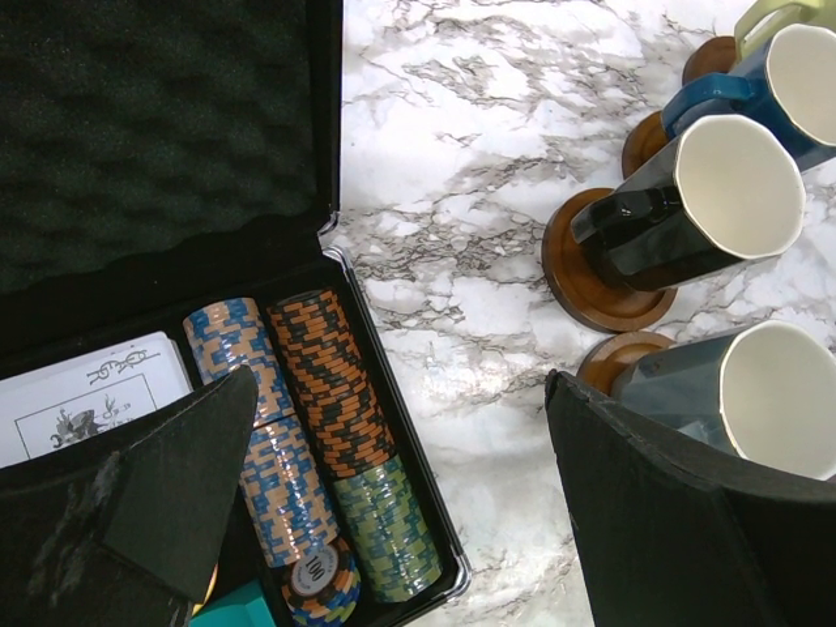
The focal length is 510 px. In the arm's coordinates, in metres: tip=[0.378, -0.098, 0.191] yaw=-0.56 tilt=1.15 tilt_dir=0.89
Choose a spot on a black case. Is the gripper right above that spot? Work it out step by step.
Black case: pixel (62, 312)
Spot straight below the gripper: (346, 415)
Offset right in the image ≈ -0.141 m
Offset up in the image ≈ 0.048 m
Image right, in the arm's axes = (cos(yaw), sin(yaw)) = (cos(-0.56), sin(-0.56)) = (0.847, -0.531)
Image up, in the arm's axes = (-sin(yaw), cos(yaw)) = (0.531, 0.847)
Move = offset right × image right + offset up × image up = -0.141 × (0.847, -0.531) + 0.048 × (0.531, 0.847) = (-0.094, 0.116) m
Goal = tip + move = (0.378, -0.098) + (-0.094, 0.116) = (0.284, 0.018) m
Length of the move = √((-0.094)² + 0.116²) = 0.149 m
Lined up (within 0.02 m)? 0.149 ≥ 0.02, so no
